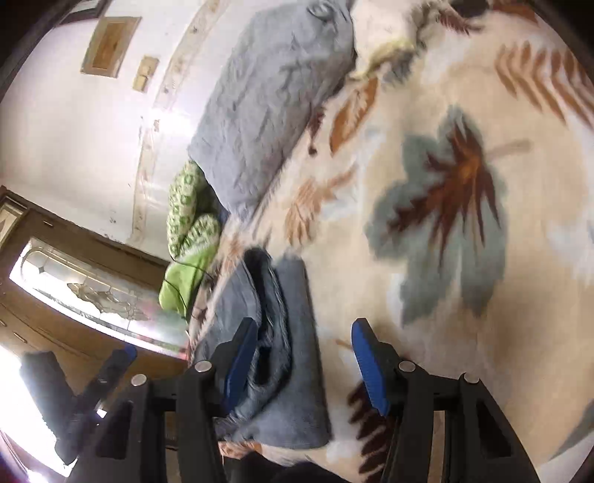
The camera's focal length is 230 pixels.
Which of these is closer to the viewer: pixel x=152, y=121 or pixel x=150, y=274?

Pixel x=152, y=121.

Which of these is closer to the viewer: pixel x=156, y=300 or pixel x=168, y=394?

Pixel x=168, y=394.

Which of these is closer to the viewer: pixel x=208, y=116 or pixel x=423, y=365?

Pixel x=423, y=365.

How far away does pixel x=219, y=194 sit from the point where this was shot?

Around 60.8 cm.

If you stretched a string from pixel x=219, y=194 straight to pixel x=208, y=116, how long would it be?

Around 25.9 cm.

